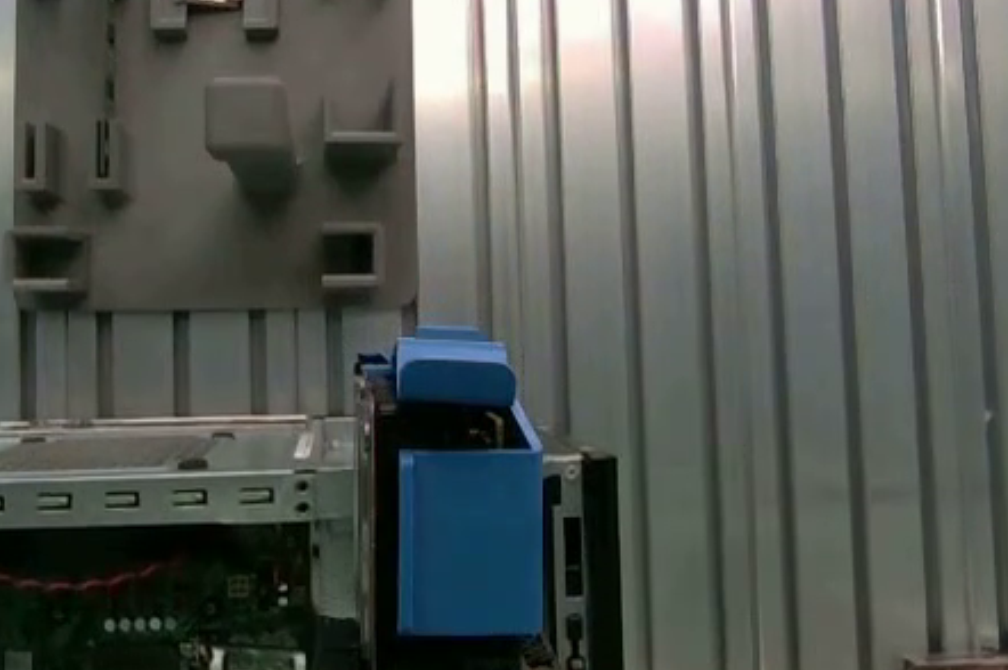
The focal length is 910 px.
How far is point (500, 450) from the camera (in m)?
0.126
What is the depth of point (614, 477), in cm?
30.4
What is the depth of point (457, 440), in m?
0.134
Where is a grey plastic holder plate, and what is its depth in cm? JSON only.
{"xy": [213, 146], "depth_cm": 33.0}
